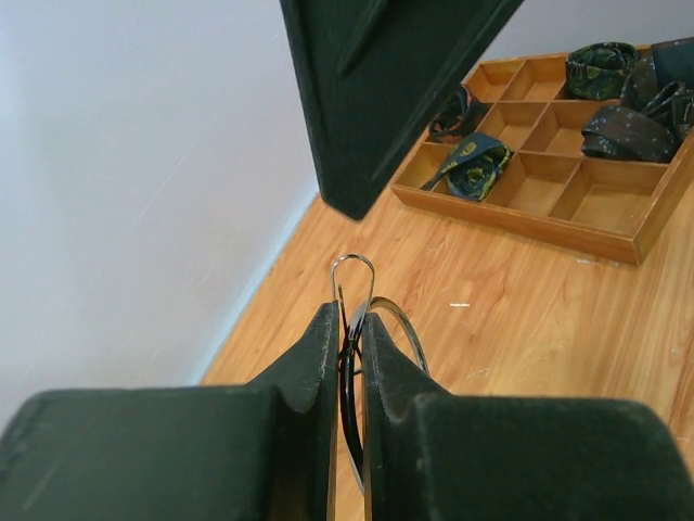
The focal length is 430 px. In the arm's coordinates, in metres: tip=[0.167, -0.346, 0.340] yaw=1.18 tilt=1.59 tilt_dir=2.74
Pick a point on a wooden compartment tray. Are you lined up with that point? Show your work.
Wooden compartment tray: pixel (608, 208)
Going straight down, the gripper lands at: (579, 503)
Offset right in the picture ≈ 0.120 m
Offset up in the picture ≈ 0.274 m
Picture right, in the arm's axes = (cos(yaw), sin(yaw)) = (cos(1.18), sin(1.18)) = (0.381, 0.925)
Picture up, in the arm's axes = (-sin(yaw), cos(yaw)) = (-0.925, 0.381)
Move = offset right · picture right + offset up · picture up = 0.120 · (0.381, 0.925) + 0.274 · (-0.925, 0.381) = (-0.208, 0.215) m
Goal = tip + move = (0.167, -0.346) + (-0.208, 0.215) = (-0.041, -0.131) m
Length of the move = √((-0.208)² + 0.215²) = 0.299 m
Lined up (within 0.02 m)? 0.299 ≥ 0.02, so no
